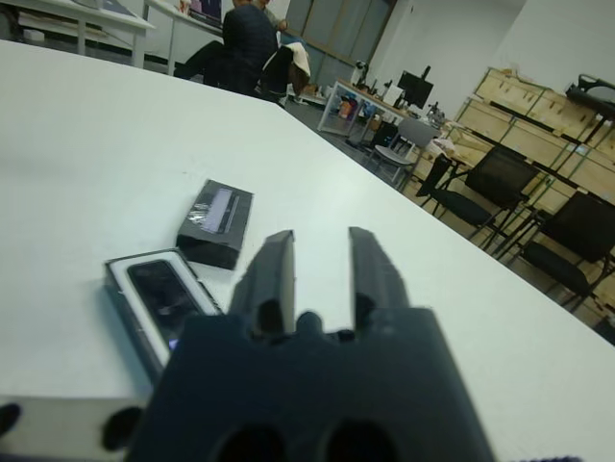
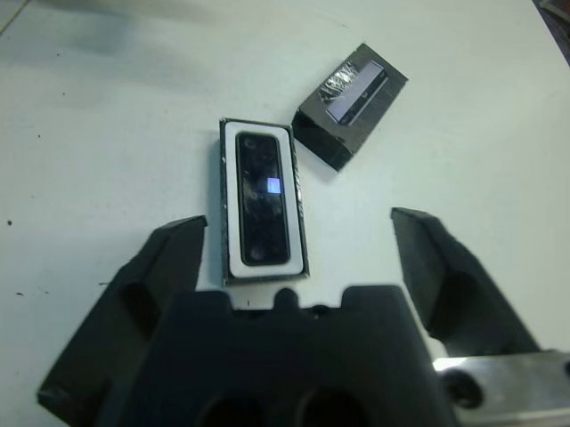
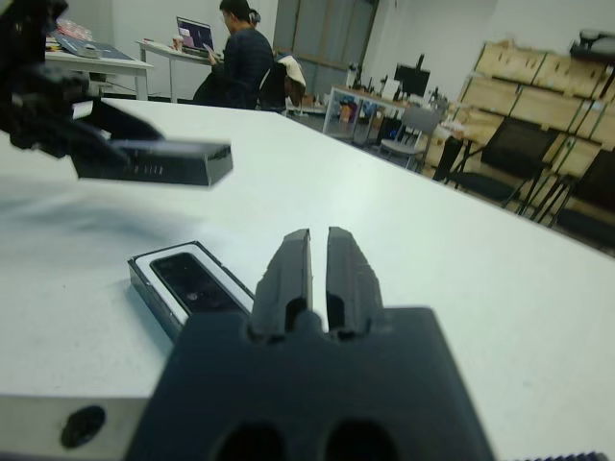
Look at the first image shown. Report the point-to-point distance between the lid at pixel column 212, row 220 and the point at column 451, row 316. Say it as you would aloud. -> twenty-seven centimetres
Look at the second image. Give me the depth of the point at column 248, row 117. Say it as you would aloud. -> twenty centimetres
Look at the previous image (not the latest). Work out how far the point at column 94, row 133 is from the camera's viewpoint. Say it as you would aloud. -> sixteen centimetres
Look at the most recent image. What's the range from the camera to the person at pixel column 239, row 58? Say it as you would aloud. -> one hundred seventy-two centimetres
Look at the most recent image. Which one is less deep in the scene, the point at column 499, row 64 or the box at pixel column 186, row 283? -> the box at pixel column 186, row 283
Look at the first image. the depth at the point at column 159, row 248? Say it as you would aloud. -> twenty-four centimetres
